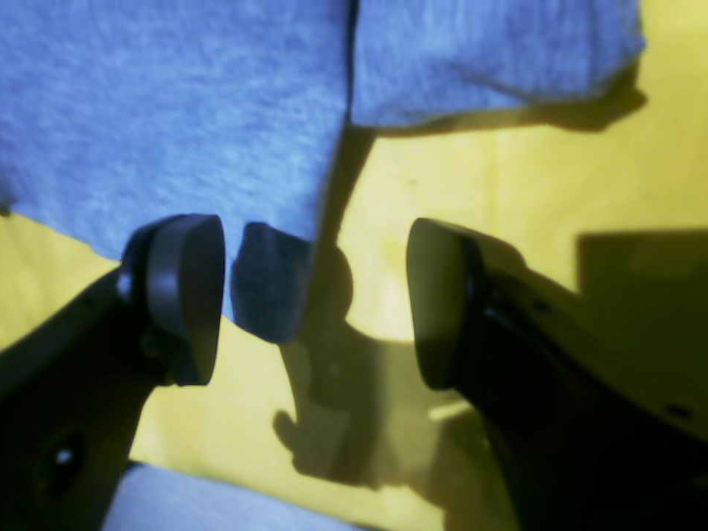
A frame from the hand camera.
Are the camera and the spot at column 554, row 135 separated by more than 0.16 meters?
no

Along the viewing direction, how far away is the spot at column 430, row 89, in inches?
about 4.3 inches

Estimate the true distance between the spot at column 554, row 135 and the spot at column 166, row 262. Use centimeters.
about 9.9 centimeters

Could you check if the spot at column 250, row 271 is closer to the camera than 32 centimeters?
yes

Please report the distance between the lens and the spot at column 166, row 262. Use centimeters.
about 7.7 centimeters

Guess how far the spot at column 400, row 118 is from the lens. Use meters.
about 0.114 meters

